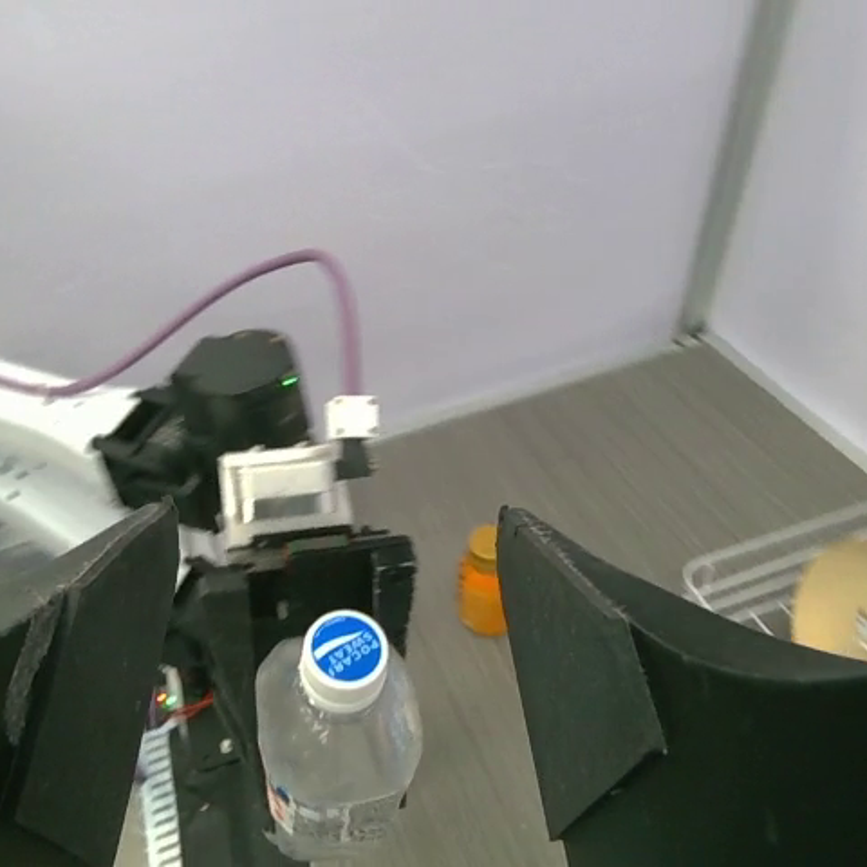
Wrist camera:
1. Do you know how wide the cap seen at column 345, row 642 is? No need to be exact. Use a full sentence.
The true width of the cap seen at column 345, row 642 is 1 in.
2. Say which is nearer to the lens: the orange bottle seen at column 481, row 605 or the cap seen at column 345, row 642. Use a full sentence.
Out of the orange bottle seen at column 481, row 605 and the cap seen at column 345, row 642, closest to the camera is the cap.
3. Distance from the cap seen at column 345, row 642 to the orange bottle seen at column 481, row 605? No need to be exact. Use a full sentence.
A straight line from the orange bottle seen at column 481, row 605 to the cap seen at column 345, row 642 would be 18 in long.
